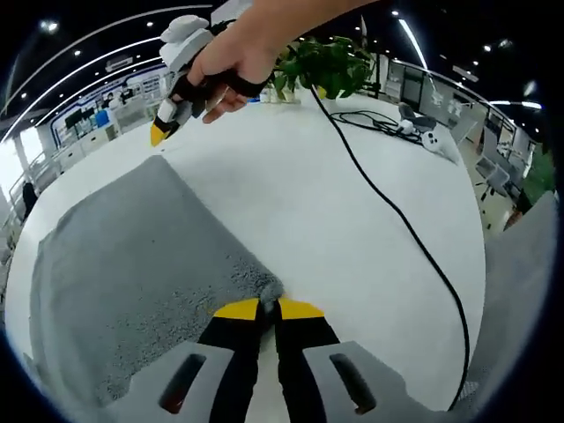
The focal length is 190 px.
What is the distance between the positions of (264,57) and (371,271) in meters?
0.219

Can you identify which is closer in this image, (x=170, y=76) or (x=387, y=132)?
(x=387, y=132)

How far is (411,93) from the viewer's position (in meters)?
4.128

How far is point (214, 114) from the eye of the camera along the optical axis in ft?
0.710

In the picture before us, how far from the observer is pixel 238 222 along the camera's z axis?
183mm

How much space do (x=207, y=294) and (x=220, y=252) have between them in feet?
0.126

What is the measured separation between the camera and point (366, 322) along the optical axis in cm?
10.7

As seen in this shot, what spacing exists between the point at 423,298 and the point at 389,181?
18.0 cm

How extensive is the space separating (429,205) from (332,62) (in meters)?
0.510

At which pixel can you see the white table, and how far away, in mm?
(352, 264), 145 mm

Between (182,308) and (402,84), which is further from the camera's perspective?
(402,84)

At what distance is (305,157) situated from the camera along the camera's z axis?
284 millimetres

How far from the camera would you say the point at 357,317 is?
0.111 meters

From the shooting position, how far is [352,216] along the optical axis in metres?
0.187

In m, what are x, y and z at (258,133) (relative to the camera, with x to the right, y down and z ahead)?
(-0.039, -0.174, 0.374)

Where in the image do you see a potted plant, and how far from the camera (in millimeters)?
[322,62], 425 millimeters

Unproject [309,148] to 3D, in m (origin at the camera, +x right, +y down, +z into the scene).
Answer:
(0.058, -0.116, 0.311)

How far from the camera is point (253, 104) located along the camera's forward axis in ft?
2.183

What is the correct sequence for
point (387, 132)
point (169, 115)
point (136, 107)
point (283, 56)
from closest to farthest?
point (169, 115) → point (387, 132) → point (283, 56) → point (136, 107)

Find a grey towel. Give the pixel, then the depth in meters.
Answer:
(132, 256), 0.129 meters

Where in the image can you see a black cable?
[397, 211]
